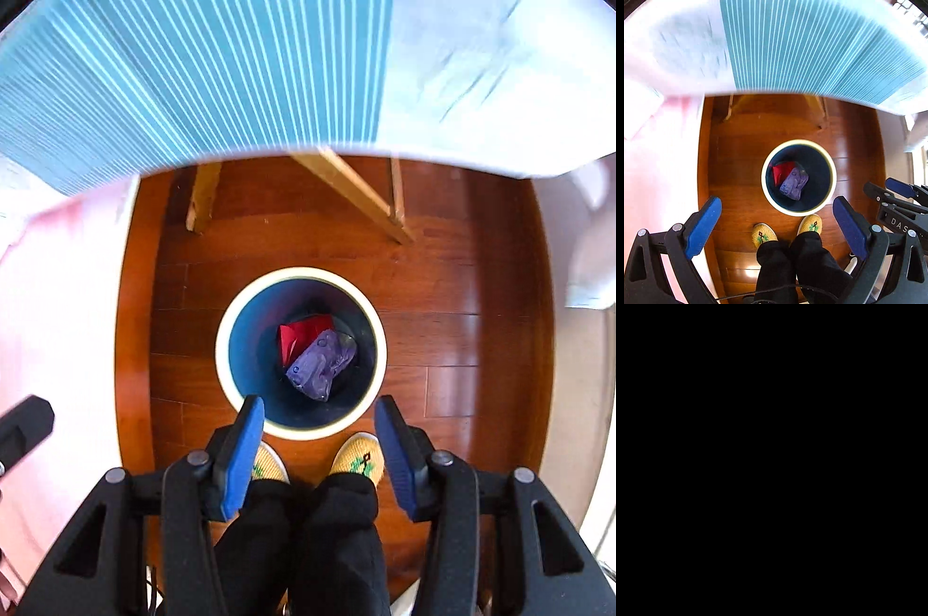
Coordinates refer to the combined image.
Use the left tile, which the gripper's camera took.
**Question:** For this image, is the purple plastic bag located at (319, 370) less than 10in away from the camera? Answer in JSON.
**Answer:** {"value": false}

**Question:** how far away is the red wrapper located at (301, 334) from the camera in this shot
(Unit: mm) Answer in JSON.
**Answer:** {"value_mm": 575}

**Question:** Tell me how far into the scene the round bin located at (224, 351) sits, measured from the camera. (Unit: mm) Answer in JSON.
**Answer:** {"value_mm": 399}

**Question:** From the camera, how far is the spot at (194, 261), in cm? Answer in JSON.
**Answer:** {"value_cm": 68.5}

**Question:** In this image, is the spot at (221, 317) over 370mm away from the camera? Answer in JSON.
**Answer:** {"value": true}

